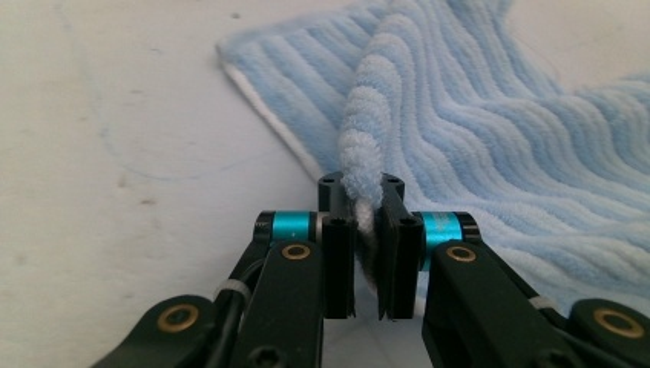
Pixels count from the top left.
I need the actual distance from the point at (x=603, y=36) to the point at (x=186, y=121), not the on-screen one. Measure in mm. Close to 339 mm.
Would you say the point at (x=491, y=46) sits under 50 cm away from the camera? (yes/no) yes
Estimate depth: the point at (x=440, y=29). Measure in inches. I'd say 8.4 in.
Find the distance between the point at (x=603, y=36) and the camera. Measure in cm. About 28.0 cm from the camera.
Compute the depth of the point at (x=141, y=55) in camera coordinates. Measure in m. It's about 0.179 m away.
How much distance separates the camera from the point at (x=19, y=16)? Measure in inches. 7.3 in from the camera.
